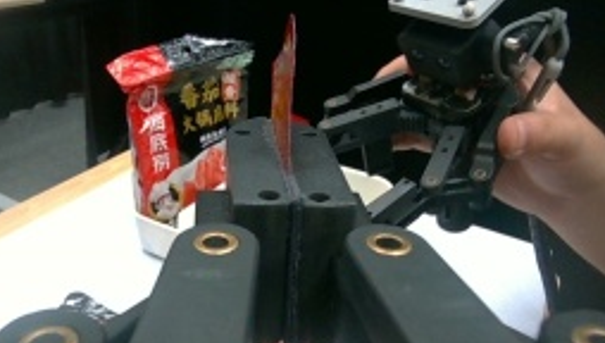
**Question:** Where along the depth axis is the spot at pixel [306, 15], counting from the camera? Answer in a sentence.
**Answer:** The estimated depth of the spot at pixel [306, 15] from the camera is 131.3 cm.

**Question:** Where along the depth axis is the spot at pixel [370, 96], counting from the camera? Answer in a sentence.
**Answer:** The estimated depth of the spot at pixel [370, 96] from the camera is 32.7 cm.

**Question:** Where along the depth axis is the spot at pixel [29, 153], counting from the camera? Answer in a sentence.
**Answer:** The estimated depth of the spot at pixel [29, 153] from the camera is 214.2 cm.

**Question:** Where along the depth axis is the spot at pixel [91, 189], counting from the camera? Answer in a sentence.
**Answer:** The estimated depth of the spot at pixel [91, 189] from the camera is 64.4 cm.

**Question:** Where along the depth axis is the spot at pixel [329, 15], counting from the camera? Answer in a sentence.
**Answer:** The estimated depth of the spot at pixel [329, 15] from the camera is 128.1 cm.

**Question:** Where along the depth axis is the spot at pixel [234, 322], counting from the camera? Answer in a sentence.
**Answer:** The estimated depth of the spot at pixel [234, 322] from the camera is 6.0 cm.

